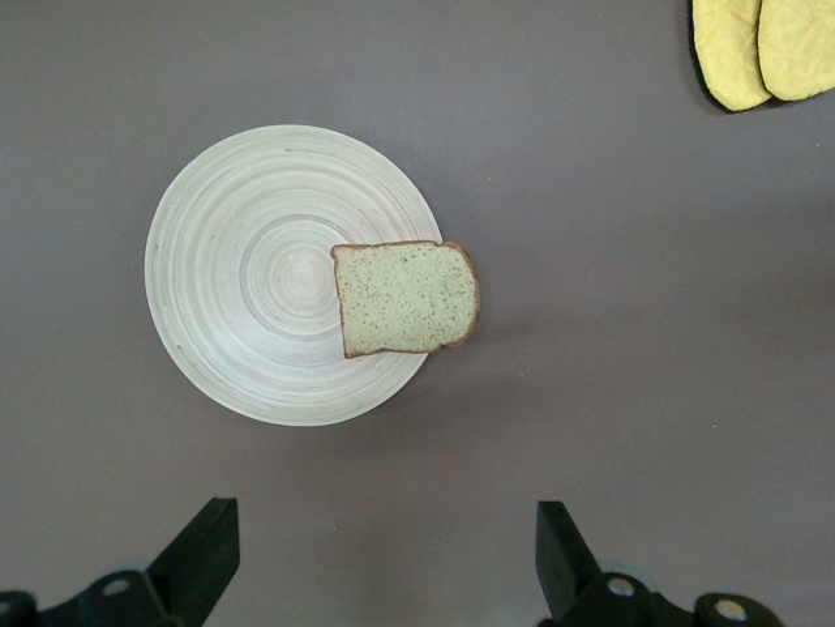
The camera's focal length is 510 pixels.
Figure out the distance from the fingertips to the bread at 407,293. Roughly is fine. Tell me briefly.
I estimate 341 mm.
What's the left-right and up-down distance between where the gripper is pointing and the plate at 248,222? Roughly is fine. Tell me briefly.
Jog 166 mm to the left and 129 mm up.
Tell me how far into the scene the plate sits, measured from the camera. Roughly is fine. Tell me briefly.
The camera is 513 mm from the plate.
